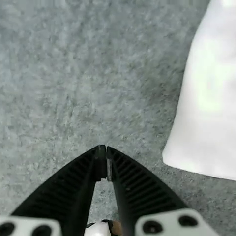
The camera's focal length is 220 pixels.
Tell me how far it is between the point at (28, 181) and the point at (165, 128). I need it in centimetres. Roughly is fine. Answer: 13 cm
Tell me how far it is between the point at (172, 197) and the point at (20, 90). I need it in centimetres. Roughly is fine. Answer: 13 cm
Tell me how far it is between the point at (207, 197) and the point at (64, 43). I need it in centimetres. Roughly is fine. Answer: 18 cm
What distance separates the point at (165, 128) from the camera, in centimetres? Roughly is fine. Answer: 18 cm
